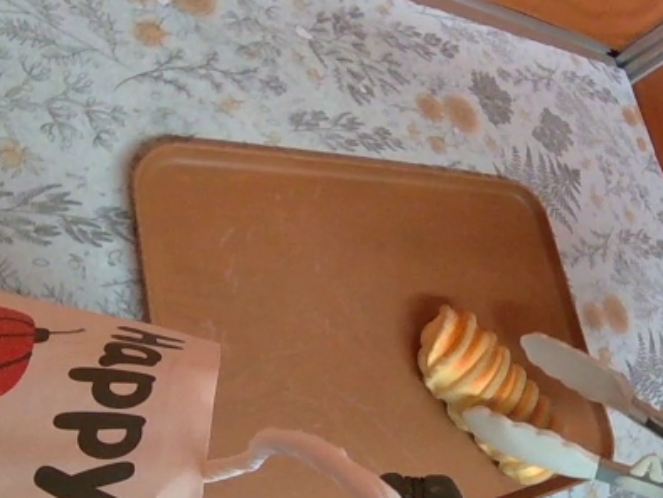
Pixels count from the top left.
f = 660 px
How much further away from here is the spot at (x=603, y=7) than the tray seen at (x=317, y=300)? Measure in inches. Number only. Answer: 13.7
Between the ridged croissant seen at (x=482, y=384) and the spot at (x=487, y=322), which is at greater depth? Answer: spot at (x=487, y=322)
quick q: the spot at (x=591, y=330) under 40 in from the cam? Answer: yes
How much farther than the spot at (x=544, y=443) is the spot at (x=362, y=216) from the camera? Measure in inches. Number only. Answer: 3.5
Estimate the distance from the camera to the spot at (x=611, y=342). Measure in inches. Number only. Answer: 23.9
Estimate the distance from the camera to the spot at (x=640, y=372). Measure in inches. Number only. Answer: 24.2
